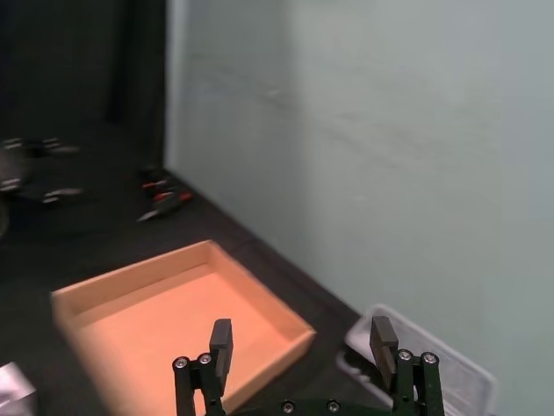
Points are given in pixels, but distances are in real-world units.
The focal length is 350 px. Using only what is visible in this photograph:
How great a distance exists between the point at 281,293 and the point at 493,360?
0.453 meters

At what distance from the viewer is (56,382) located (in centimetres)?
31.6

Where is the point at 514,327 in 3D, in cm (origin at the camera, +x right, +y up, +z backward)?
(41.9, -21.1, -60.4)

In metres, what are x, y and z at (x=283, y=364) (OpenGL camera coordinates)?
(0.007, -0.173, -0.380)

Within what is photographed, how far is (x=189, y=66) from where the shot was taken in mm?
1067

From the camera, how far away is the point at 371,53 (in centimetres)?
67.4

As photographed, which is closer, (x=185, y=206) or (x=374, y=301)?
(x=185, y=206)

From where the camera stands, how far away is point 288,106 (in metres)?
0.840

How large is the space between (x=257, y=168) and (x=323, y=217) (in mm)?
241

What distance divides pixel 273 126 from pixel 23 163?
1.906 feet

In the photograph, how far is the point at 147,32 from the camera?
95.1 cm

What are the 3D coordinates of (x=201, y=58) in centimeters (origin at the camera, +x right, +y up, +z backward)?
(-22.4, 44.4, -102.0)

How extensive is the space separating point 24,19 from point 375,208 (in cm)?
87.1

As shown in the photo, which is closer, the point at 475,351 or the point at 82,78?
the point at 475,351

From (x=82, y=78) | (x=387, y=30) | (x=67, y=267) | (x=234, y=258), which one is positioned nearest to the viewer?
(x=67, y=267)

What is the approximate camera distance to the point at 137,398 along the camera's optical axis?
0.324 metres

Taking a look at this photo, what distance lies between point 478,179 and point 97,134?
0.803m

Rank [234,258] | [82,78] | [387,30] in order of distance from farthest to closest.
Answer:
[82,78] > [387,30] > [234,258]

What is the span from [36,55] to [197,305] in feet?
2.450

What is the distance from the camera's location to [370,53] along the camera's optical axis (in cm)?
67.6

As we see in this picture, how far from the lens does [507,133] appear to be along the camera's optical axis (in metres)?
0.552

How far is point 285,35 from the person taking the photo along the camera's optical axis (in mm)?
801

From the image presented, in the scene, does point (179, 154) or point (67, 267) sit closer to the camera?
point (67, 267)
